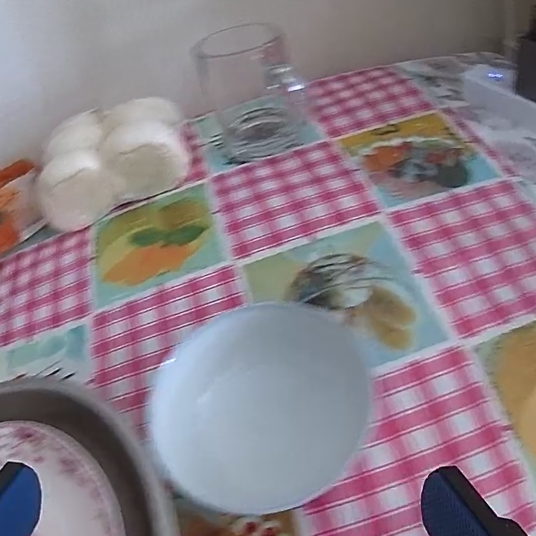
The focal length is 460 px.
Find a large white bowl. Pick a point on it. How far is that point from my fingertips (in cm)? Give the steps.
Where the fingertips would meet: pixel (230, 458), depth ≈ 12.9 cm
Large white bowl: pixel (262, 403), depth ≈ 25.0 cm
Forward = object depth − fingertip depth = 25.0 − 12.9 = 12.1 cm
Right of the fingertips ≈ 1.9 cm
Down from the fingertips ≈ 0.3 cm
Distance = √(forward² + right² + down²) = √(12.1² + 1.9² + 0.3²) = 12.3 cm
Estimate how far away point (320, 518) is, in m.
0.230
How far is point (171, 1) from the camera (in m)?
0.417
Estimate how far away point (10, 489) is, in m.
0.092
